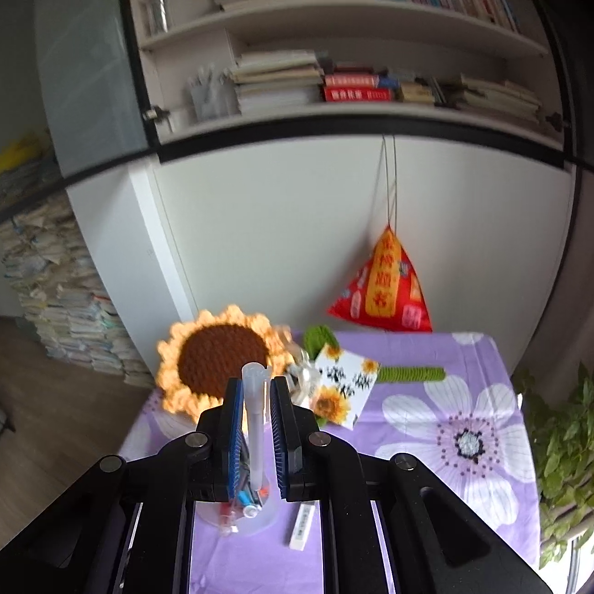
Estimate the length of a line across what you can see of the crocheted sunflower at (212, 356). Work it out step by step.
Physical size: about 19.4 cm
Edge pixels: (159, 386), (270, 325)
Size in the image = sqrt((270 - 159)^2 + (386 - 325)^2) = 127 px
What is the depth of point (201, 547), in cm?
23.1
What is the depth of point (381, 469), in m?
0.066
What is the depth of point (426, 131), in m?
0.393
